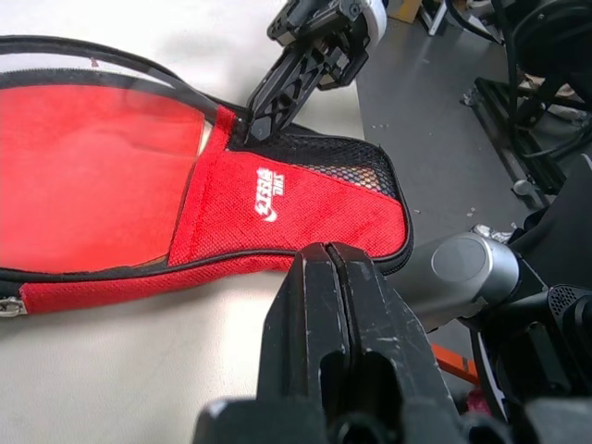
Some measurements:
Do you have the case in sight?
Yep.

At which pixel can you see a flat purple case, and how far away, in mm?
I'd need a view that shows the flat purple case, and this one doesn't.

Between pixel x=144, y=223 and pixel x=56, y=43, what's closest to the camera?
Pixel x=144, y=223.

